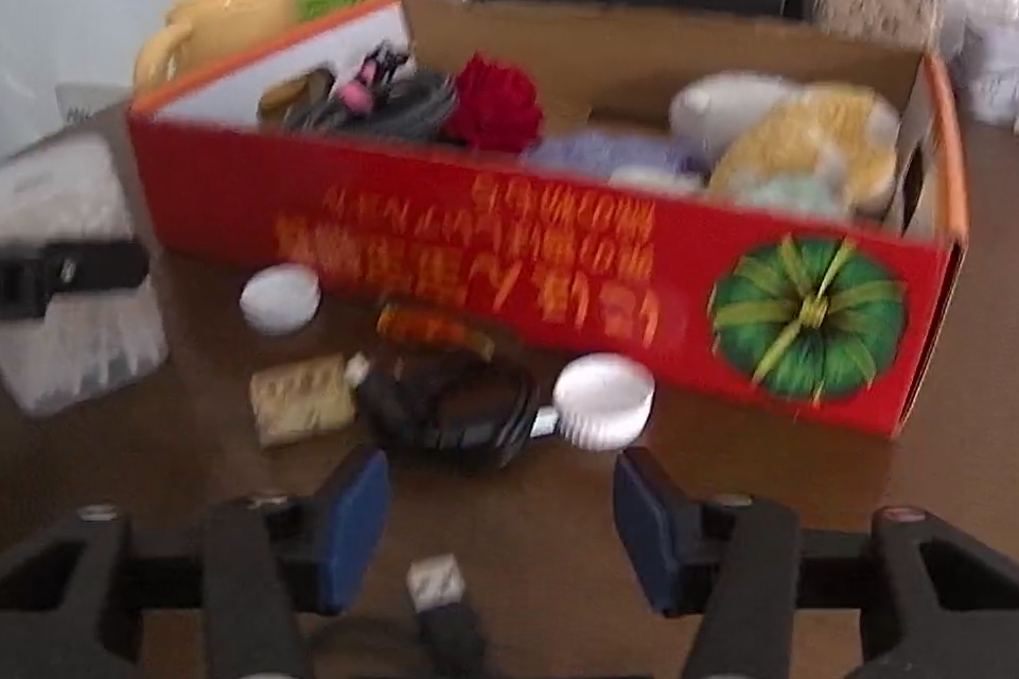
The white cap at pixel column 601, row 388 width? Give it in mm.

31 millimetres

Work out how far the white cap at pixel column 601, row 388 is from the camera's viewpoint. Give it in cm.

24.0 centimetres

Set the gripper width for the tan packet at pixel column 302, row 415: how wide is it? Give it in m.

0.031 metres

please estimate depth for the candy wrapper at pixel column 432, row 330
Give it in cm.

26.8 centimetres

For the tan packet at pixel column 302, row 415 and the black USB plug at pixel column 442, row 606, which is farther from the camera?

the tan packet

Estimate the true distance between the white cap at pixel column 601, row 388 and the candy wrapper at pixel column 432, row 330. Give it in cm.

6.4 centimetres

